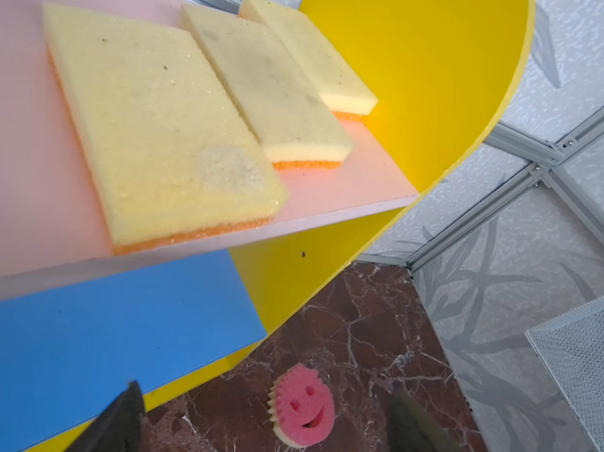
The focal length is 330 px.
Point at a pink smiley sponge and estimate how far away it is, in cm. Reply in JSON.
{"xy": [299, 395], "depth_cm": 51.1}
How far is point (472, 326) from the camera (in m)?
0.78
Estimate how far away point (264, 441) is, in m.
0.49
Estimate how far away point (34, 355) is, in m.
0.31
